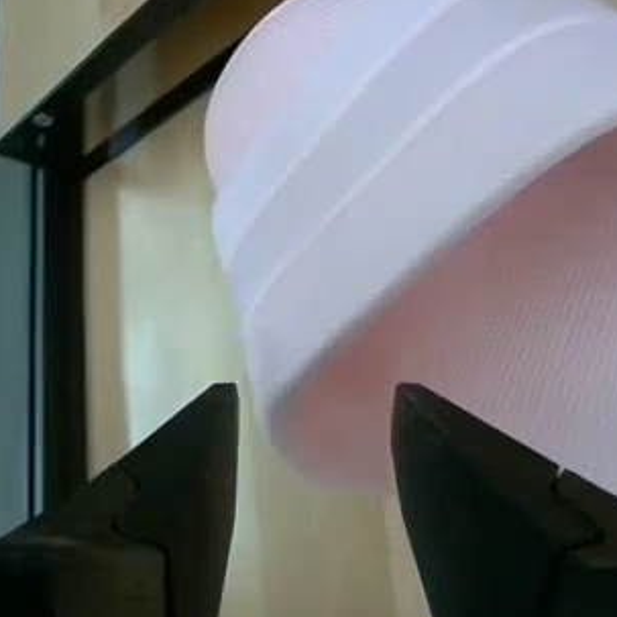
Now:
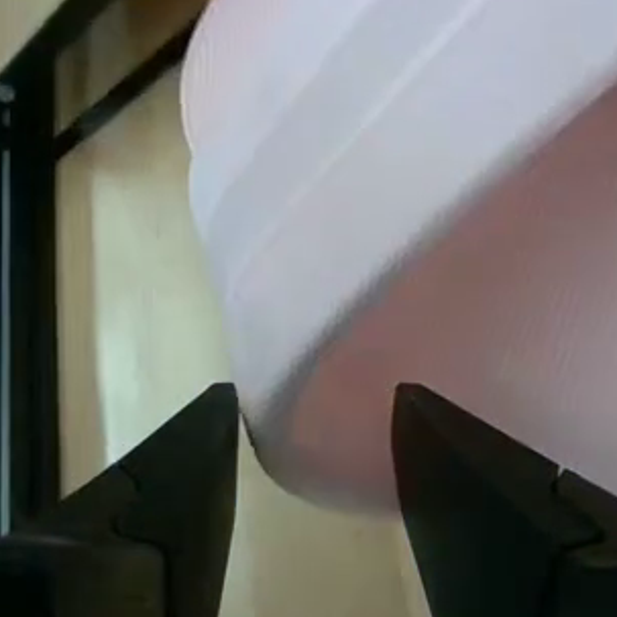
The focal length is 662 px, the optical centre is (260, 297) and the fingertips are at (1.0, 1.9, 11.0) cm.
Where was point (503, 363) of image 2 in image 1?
[493, 364]
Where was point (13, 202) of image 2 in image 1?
[46, 216]
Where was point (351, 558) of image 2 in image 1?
[351, 532]
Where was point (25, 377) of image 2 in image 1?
[57, 373]
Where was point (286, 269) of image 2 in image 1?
[297, 299]
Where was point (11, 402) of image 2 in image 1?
[45, 395]
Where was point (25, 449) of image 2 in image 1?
[58, 435]
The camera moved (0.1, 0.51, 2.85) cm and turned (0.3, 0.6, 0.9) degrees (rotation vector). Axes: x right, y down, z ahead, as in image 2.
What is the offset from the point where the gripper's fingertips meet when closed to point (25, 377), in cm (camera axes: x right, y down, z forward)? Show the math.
Same point in image 1: (57, 373)
Lens distortion: small
With the camera's turn undone = (57, 373) rotated by (-0.3, -0.6, -0.9) degrees = (51, 380)
Shift in x = 51 - 25 = 26 px
Pixels from centre = 51 - 260 = -209 px
Depth = (focal length × move right - pixels from centre × move ahead) / shift = (662 × 0.1 - (-209) × 2.85) / 26 = (66.2 - (-595.65)) / 26 = 661.85 / 26 = 25.5 cm
Right of the camera = (x - centre x) × depth / focal length = (25 - 260) × 25.5 / 662 = -9.1 cm
Down from the camera = (y - centre y) × depth / focal length = (377 - 297) × 25.5 / 662 = 3.1 cm
From the fingertips = (right, down, depth) - fingertips = (-9.1, 3.1, 25.5) - (1.0, 1.9, 11.0) = (-10.1, 1.2, 14.5) cm
Between the fingers? no
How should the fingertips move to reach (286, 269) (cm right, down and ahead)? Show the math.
Same point in image 1: (297, 299)
Lens distortion: small
With the camera's turn undone = (297, 299) rotated by (-0.3, -0.6, -0.9) degrees = (290, 302)
Shift in y = 302 - 269 = 33 px
Pixels from centre = 302 - 297 = 5 px
Depth = (focal length × move down - pixels from centre × move ahead) / shift = (662 × 0.51 - 5 × 2.85) / 33 = (337.62 - 14.25) / 33 = 323.37 / 33 = 9.8 cm
Right of the camera = (x - centre x) × depth / focal length = (286 - 260) × 9.8 / 662 = 0.4 cm
Down from the camera = (y - centre y) × depth / focal length = (269 - 297) × 9.8 / 662 = -0.4 cm
From the fingertips = (right, down, depth) - fingertips = (0.4, -0.4, 9.8) - (1.0, 1.9, 11.0) = (-0.6, -2.3, -1.2) cm
Between the fingers? no
